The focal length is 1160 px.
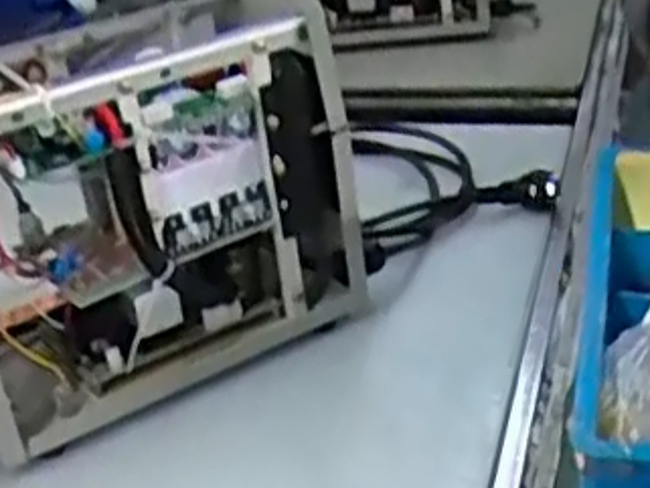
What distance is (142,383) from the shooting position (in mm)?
820

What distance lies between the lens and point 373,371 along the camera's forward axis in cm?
81.3

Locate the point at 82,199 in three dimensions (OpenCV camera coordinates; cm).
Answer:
(-17.5, -3.2, 84.4)

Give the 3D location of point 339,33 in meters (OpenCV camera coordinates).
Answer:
(0.019, -0.277, 1.527)

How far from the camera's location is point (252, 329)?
2.818ft

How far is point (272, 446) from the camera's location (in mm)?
704

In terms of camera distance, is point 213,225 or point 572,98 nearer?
point 213,225

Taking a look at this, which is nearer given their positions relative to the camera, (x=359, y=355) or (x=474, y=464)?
(x=474, y=464)

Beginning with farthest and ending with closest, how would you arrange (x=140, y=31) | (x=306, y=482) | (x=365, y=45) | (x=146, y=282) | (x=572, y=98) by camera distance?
(x=365, y=45)
(x=572, y=98)
(x=140, y=31)
(x=146, y=282)
(x=306, y=482)

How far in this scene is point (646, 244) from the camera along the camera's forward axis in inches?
31.11

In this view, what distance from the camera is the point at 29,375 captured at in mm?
764

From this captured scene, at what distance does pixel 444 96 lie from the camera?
142.5 cm

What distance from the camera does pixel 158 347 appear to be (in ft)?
2.683

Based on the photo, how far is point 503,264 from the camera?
3.043 ft

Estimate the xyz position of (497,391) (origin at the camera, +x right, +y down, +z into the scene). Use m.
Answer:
(0.119, 0.102, 0.795)

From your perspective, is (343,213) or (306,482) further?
(343,213)

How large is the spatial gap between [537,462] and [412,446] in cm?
8.0

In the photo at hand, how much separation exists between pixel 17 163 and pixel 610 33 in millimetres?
799

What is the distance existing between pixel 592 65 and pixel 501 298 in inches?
24.56

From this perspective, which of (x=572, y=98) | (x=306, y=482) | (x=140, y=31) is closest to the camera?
(x=306, y=482)

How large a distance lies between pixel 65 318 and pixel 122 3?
1.100m

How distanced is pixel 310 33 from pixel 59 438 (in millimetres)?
321

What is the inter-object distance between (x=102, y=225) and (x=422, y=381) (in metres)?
0.255
